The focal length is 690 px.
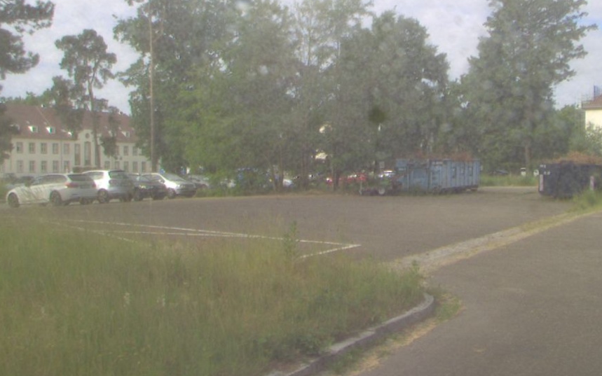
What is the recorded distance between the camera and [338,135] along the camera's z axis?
3390 cm

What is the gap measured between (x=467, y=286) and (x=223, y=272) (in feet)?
12.3

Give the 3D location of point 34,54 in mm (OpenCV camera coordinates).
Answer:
(-9007, -4350, 23540)

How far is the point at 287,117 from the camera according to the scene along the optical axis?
109 ft

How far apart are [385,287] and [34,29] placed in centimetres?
1903

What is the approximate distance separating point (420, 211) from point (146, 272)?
52.6ft

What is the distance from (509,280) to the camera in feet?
30.9

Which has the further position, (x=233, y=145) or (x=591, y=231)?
(x=233, y=145)

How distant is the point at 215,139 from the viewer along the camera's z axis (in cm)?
3565

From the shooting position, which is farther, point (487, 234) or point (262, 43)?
point (262, 43)

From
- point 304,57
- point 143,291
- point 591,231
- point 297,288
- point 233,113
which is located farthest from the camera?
point 233,113

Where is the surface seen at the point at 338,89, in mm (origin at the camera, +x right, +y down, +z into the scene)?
(1901, -4756, 34391)

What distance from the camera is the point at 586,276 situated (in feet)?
31.9

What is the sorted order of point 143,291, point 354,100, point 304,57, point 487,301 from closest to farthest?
point 143,291
point 487,301
point 354,100
point 304,57

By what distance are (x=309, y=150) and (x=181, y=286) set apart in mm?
29424

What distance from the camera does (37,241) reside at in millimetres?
7288

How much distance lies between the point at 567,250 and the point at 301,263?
21.1ft

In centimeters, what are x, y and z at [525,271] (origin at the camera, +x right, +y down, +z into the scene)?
(333, 118, 1012)

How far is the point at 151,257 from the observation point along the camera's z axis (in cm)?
711

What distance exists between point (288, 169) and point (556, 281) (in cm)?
2838

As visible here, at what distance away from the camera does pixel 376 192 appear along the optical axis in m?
33.2

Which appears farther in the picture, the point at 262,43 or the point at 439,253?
the point at 262,43

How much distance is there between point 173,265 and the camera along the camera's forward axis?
717 centimetres
